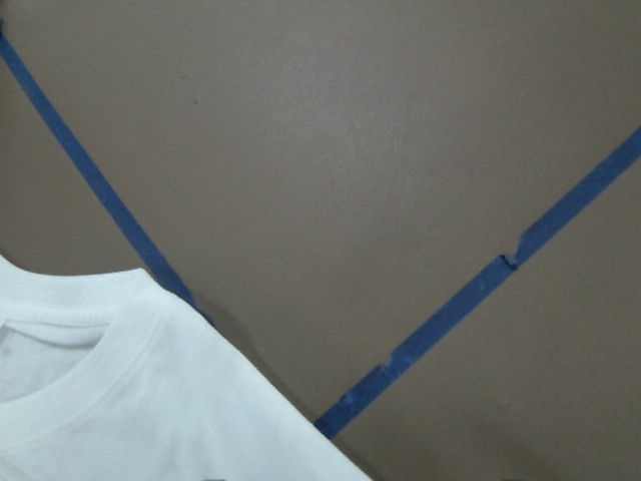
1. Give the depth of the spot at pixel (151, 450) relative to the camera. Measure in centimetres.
21.2cm
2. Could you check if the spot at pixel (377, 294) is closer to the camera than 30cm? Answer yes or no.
yes
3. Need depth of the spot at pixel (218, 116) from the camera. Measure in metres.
0.266m
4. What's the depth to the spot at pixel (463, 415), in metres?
0.191m
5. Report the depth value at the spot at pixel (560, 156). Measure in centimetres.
21.8cm
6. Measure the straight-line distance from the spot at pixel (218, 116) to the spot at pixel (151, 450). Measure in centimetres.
17.6cm
